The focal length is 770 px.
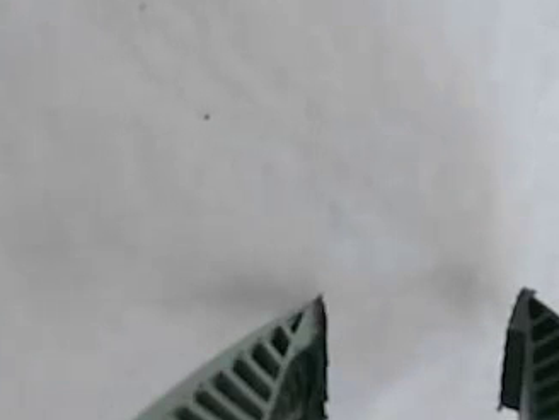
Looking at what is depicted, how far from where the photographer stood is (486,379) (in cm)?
14.4

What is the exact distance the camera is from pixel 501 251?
0.457ft

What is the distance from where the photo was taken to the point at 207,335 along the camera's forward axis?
0.478ft

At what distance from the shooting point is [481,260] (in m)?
0.140

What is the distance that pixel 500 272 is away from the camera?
0.460 feet
